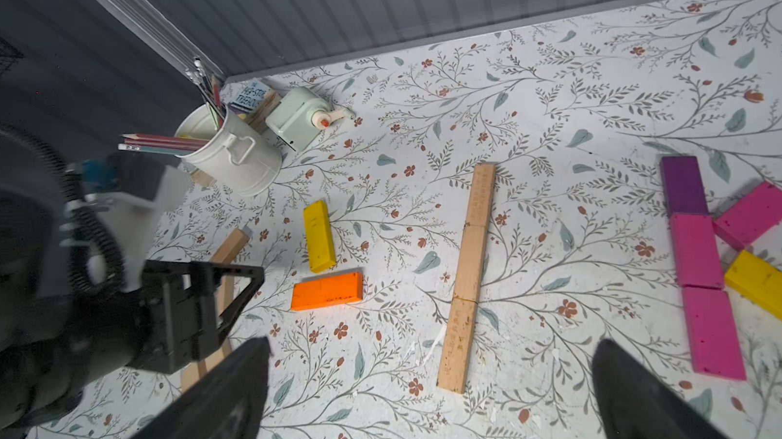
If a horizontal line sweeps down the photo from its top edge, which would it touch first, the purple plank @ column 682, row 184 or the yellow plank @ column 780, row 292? The purple plank.
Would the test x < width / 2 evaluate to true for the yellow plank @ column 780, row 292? No.
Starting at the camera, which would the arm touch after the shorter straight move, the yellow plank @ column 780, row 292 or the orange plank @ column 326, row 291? The yellow plank.
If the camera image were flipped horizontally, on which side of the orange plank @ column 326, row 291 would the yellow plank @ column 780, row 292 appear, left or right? Left.
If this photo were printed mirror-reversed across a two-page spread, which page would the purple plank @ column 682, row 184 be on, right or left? Left.
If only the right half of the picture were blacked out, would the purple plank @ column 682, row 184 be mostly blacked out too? Yes.
